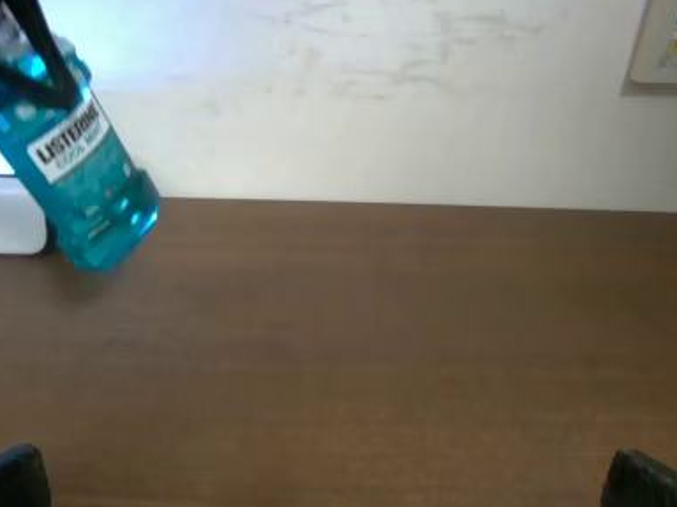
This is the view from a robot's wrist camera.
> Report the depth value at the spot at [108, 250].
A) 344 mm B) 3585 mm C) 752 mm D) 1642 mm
A
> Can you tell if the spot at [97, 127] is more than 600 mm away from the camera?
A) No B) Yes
A
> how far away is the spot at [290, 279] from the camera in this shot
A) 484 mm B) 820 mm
A
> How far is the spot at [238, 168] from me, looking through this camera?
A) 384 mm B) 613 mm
B
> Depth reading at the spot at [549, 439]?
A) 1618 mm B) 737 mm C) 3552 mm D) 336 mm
D
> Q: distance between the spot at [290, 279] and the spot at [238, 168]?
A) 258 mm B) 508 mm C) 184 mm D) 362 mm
C
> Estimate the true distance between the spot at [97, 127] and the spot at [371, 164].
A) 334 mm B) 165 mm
A
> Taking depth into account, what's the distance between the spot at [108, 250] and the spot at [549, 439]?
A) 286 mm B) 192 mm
A
